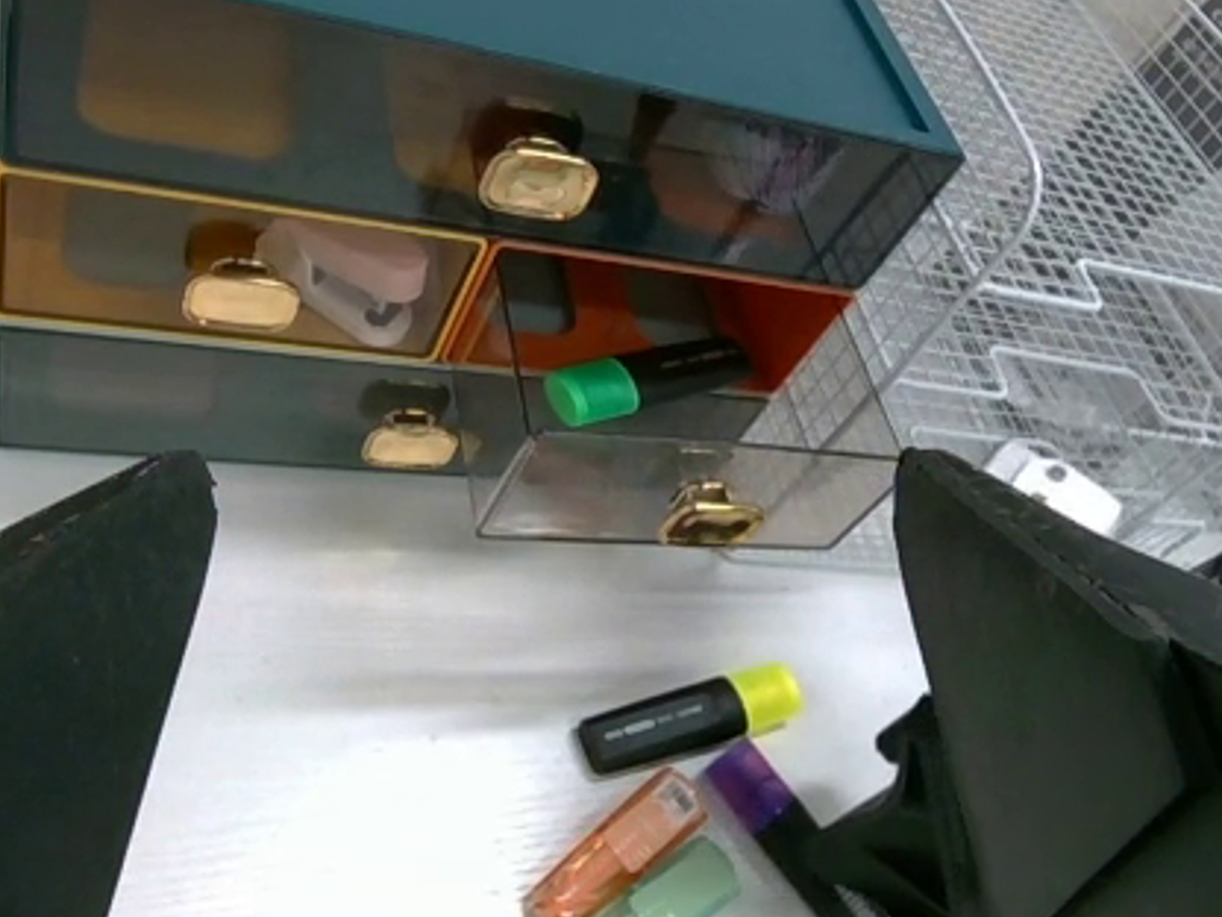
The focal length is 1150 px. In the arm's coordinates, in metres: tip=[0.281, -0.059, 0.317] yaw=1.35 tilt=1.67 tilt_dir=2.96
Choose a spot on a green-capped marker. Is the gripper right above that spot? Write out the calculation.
Green-capped marker: pixel (641, 383)
Spot straight below the gripper: below the image
Error right in the image ~ 0.112 m
Error up in the image ~ 0.233 m
Image right, in the arm's axes = (cos(yaw), sin(yaw)) = (cos(1.35), sin(1.35)) = (0.219, 0.976)
Image up, in the arm's axes = (-sin(yaw), cos(yaw)) = (-0.976, 0.219)
Move = error right * image right + error up * image up = 0.112 * (0.219, 0.976) + 0.233 * (-0.976, 0.219) = (-0.203, 0.160) m
New position = tip + move = (0.281, -0.059) + (-0.203, 0.160) = (0.078, 0.101) m
Length of the move = sqrt((-0.203)**2 + 0.160**2) = 0.258 m
Lined up (within 0.02 m)? 0.258 >= 0.02, so no
